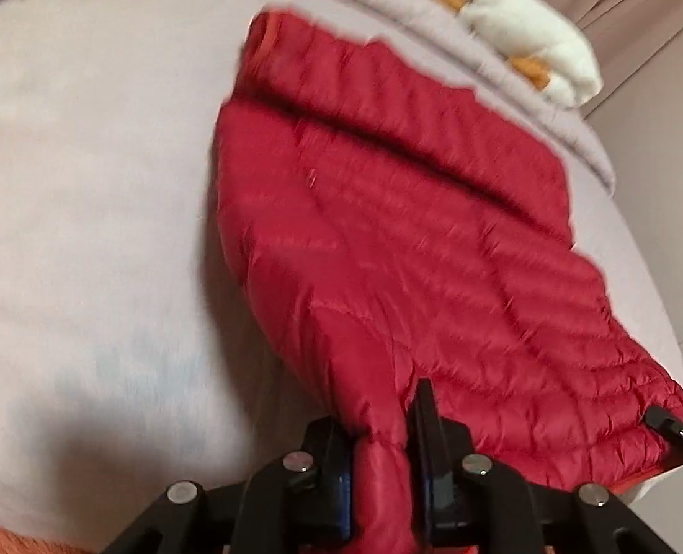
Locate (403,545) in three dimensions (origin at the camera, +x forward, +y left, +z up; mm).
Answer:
(69, -12, -60)

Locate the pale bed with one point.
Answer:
(51, 199)

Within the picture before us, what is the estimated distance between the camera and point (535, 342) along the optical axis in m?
0.246

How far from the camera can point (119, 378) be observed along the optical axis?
5.80 inches

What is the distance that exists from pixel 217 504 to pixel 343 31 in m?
0.618

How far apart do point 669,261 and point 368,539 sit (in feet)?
4.571

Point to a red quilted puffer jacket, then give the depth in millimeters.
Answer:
(405, 261), 239 millimeters

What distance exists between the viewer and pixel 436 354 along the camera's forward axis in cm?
20.3

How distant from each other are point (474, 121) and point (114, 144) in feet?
1.083

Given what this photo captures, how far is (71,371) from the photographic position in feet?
0.449

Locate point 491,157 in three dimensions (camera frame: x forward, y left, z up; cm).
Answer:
(34.5, -14.5, 12.1)

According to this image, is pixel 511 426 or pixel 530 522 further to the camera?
pixel 511 426

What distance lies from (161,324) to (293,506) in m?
0.131

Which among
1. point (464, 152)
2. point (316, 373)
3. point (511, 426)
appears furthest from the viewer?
point (464, 152)

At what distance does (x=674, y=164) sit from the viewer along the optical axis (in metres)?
0.976

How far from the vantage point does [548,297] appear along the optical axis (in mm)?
295

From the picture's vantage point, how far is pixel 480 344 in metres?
0.226

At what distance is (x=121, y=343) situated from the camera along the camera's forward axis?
0.513ft

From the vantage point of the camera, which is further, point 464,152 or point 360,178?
point 464,152
